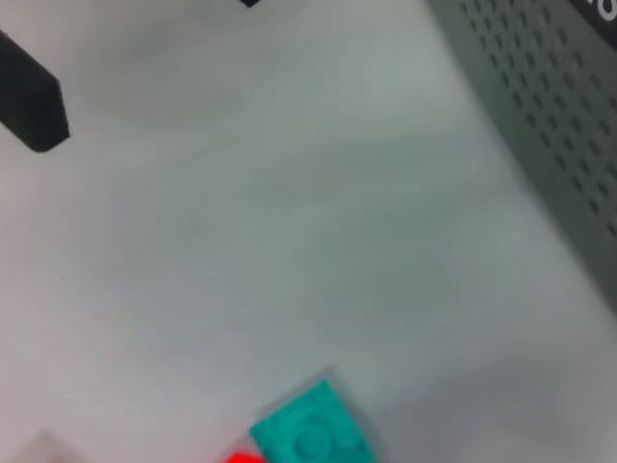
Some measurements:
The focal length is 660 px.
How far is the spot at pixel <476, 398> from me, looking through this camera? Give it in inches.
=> 9.0 in
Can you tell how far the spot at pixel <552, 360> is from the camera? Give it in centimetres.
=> 23.4 cm
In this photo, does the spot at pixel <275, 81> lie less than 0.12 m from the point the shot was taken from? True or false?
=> False
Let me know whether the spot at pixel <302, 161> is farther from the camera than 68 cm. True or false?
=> False
